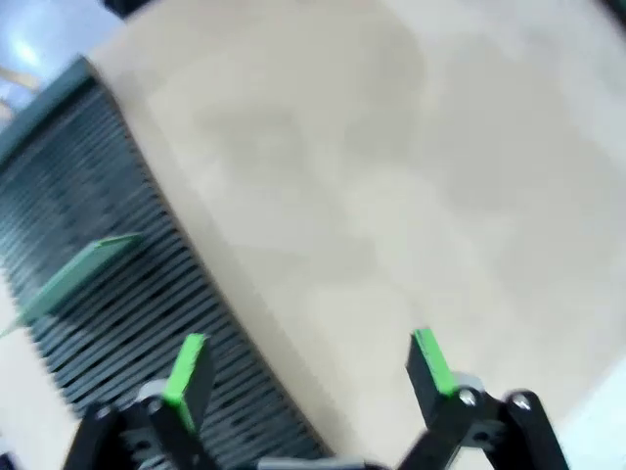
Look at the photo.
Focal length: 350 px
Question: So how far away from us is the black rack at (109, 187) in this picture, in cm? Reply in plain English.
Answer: That's 24.9 centimeters.

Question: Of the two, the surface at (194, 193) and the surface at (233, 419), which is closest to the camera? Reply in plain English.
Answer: The surface at (233, 419) is the nearer one.

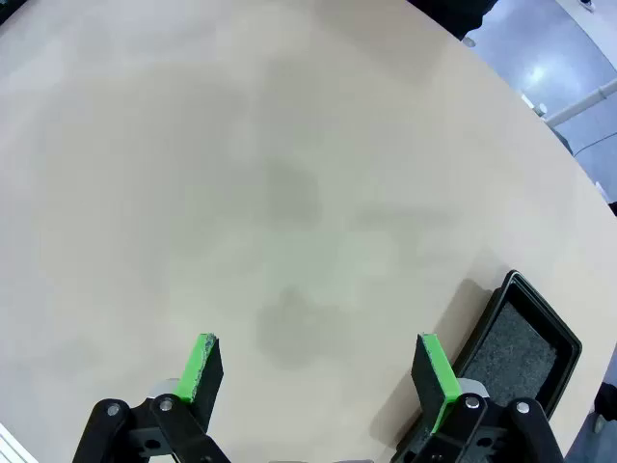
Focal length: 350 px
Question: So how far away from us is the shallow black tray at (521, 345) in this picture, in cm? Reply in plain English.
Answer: That's 26.3 centimeters.

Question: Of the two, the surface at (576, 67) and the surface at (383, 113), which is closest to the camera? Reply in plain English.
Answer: The surface at (383, 113) is the nearer one.

